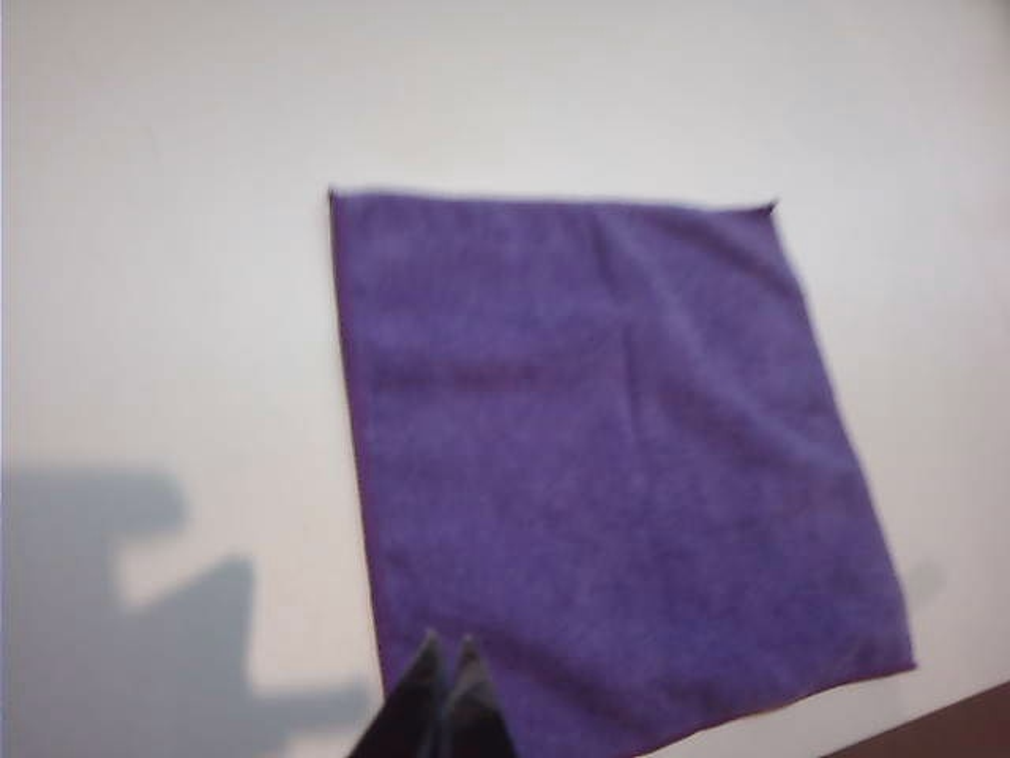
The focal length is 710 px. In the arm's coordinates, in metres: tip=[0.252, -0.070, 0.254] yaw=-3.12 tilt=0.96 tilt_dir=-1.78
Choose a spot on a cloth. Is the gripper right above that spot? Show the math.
Cloth: at (611, 482)
Going straight down, the gripper lands at: (307, 687)
Offset right in the picture ≈ 0.136 m
Offset up in the picture ≈ 0.100 m
Picture right, in the arm's axes = (cos(yaw), sin(yaw)) = (cos(-3.12), sin(-3.12)) = (-1.000, -0.022)
Picture up, in the arm's axes = (-sin(yaw), cos(yaw)) = (0.022, -1.000)
Move = offset right × picture right + offset up × picture up = 0.136 × (-1.000, -0.022) + 0.100 × (0.022, -1.000) = (-0.134, -0.103) m
New position = tip + move = (0.252, -0.070) + (-0.134, -0.103) = (0.118, -0.173) m
Length of the move = √((-0.134)² + (-0.103)²) = 0.169 m
Lined up (within 0.02 m)? 0.169 ≥ 0.02, so no
